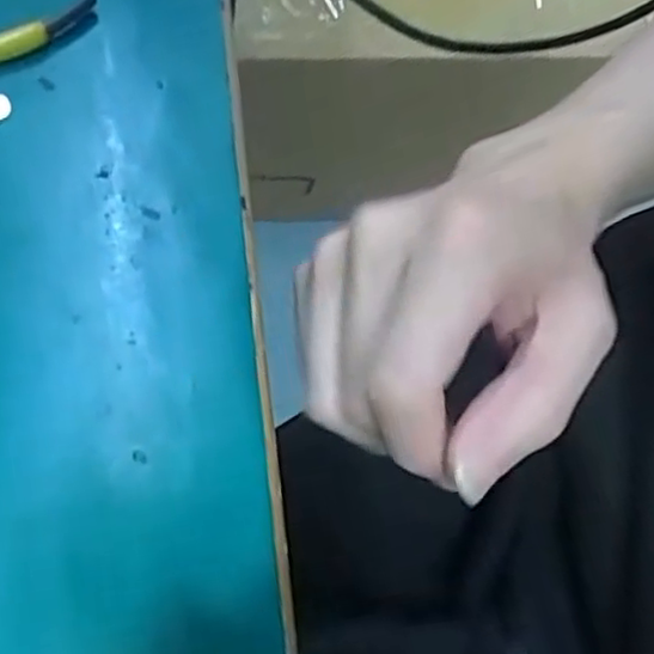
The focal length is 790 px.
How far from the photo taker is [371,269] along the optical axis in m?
0.233

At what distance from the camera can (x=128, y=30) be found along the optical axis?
11.21 inches

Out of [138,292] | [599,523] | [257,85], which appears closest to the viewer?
[138,292]

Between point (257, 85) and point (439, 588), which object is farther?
point (257, 85)

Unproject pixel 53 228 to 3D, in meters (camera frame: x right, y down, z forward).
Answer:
(-0.091, -0.032, 0.249)

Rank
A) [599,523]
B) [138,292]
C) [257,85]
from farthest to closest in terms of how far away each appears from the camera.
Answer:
[257,85], [599,523], [138,292]

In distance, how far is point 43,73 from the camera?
0.882 feet

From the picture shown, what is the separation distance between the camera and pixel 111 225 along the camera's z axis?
25.4 centimetres

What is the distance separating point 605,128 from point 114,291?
181 mm

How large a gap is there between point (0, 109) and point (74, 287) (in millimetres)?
70

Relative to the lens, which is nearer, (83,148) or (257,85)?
(83,148)

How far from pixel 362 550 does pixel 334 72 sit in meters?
0.557

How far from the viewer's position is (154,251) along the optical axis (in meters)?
0.254

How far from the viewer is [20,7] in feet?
0.917

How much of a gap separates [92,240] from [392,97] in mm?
659

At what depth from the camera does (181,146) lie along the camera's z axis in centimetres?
27.1

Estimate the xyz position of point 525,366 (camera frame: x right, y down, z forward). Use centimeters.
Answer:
(5.1, 1.2, 23.3)

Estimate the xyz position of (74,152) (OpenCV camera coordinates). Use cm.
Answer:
(-8.7, -5.9, 26.0)

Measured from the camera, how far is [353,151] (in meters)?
0.907

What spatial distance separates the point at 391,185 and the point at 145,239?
716 millimetres

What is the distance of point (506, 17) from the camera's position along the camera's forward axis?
87.5 cm

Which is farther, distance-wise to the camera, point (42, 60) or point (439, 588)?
point (439, 588)

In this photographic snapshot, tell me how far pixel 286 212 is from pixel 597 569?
2.472 feet
